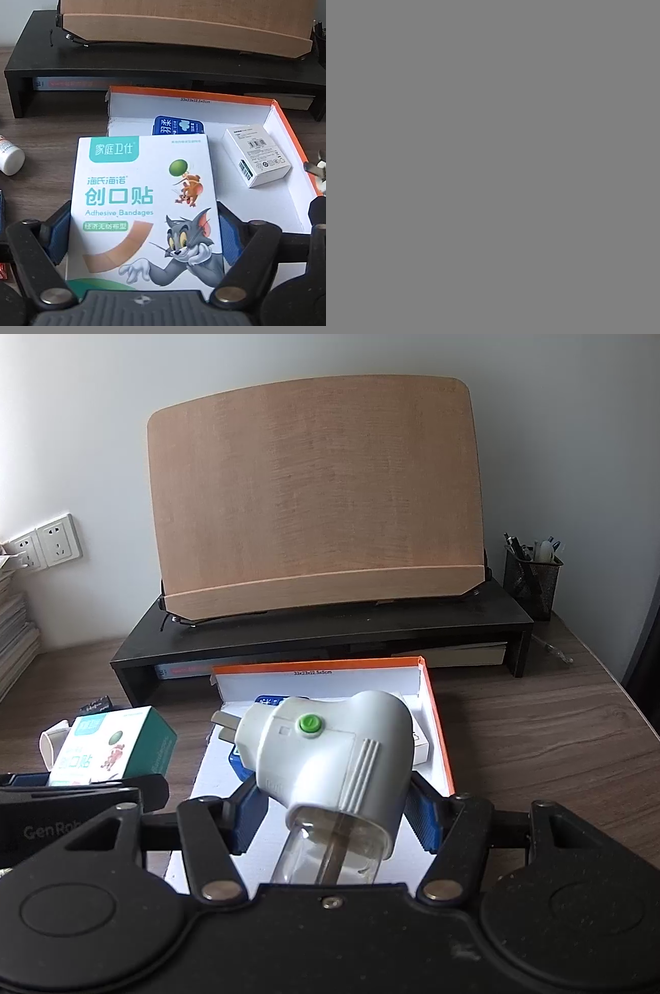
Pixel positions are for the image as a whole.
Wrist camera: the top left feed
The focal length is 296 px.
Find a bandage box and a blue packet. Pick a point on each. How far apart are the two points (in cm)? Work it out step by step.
Bandage box: pixel (146, 210), depth: about 12.8 cm
Blue packet: pixel (177, 125), depth: about 33.8 cm
Difference in the image plane: about 6.0 cm
Depth difference = 33.8 - 12.8 = 21.0 cm
Straight-line distance = sqrt(difference in the image plane^2 + depth difference^2) = sqrt(6.0^2 + 21.0^2) = 21.8 cm
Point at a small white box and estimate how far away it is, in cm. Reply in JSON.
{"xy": [256, 157], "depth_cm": 32.8}
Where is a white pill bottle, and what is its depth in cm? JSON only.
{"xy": [0, 149], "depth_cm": 28.8}
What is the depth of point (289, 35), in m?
0.394
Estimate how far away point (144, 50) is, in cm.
37.6
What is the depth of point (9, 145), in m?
0.295
